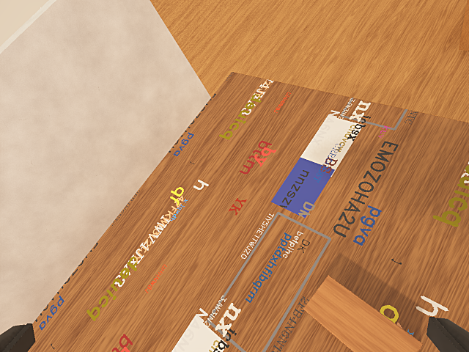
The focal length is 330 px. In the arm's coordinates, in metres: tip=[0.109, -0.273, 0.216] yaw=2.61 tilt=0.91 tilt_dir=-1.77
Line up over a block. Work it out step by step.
Block: at (357, 321)
Where the gripper would land if lowered straight down: below the image
Error right in the image ≈ 0.020 m
Error up in the image ≈ 0.028 m
Image right, in the arm's axes = (cos(yaw), sin(yaw)) = (cos(2.61), sin(2.61)) = (-0.862, 0.507)
Image up, in the arm's axes = (-sin(yaw), cos(yaw)) = (-0.507, -0.862)
Move = error right × image right + error up × image up = 0.020 × (-0.862, 0.507) + 0.028 × (-0.507, -0.862) = (-0.031, -0.014) m
Target = tip + move = (0.109, -0.273) + (-0.031, -0.014) = (0.078, -0.287) m
Length of the move = √((-0.031)² + (-0.014)²) = 0.034 m
Lined up before moving (within 0.02 m)? 0.034 ≥ 0.02, so no
